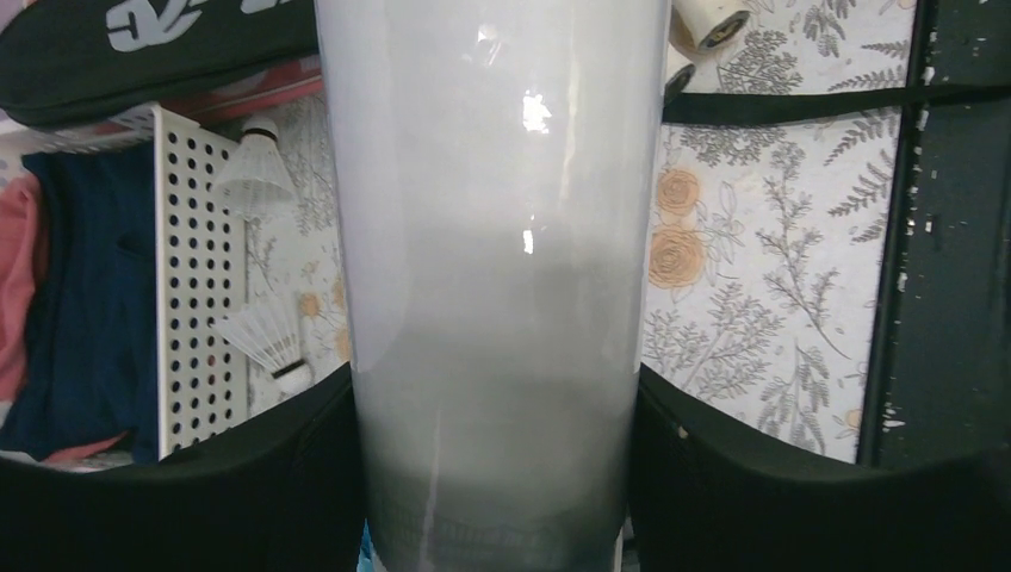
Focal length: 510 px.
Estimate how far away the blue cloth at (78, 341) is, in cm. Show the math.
Real size ≈ 24.3 cm
Opposite edges: (78, 155), (78, 445)
Size in pixels = 445 − 155 = 290 px
Depth = focal length × real size ÷ size in pixels = 510 × 24.3 ÷ 290 = 42.7 cm
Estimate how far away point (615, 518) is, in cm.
10.9
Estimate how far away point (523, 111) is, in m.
0.07
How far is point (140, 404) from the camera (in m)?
0.39
